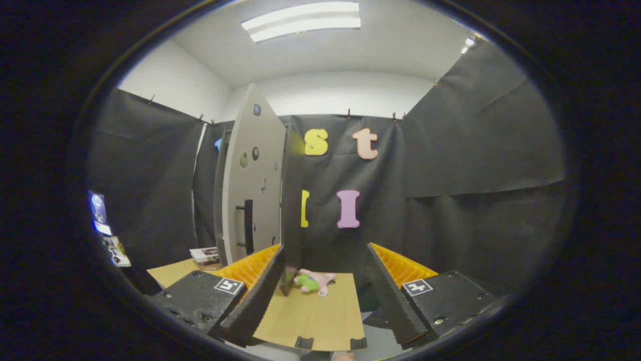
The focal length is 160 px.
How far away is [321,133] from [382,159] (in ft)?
1.872

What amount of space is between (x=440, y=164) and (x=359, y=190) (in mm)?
636

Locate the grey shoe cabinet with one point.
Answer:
(293, 200)

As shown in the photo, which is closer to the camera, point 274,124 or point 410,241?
point 274,124

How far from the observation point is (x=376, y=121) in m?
1.320

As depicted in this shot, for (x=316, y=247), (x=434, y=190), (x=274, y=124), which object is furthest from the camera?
(x=316, y=247)

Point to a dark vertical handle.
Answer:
(248,227)

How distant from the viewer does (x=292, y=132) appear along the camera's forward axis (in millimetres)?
740

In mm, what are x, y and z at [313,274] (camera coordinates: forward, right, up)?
(773, -61, -543)

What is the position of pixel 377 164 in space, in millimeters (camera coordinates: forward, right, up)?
(1247, 416, 208)

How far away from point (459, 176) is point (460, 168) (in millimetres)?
46

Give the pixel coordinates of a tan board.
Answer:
(320, 313)

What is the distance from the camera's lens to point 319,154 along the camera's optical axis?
1.309 meters

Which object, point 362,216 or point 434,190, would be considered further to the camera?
point 362,216

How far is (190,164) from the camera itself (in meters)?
1.169

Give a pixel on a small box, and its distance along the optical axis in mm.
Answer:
(205, 255), 784 mm

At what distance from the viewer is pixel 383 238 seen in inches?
45.99

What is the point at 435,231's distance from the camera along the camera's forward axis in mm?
815

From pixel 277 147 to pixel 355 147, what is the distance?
31.92 inches

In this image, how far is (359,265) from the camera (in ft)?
3.781

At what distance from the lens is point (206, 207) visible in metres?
1.216
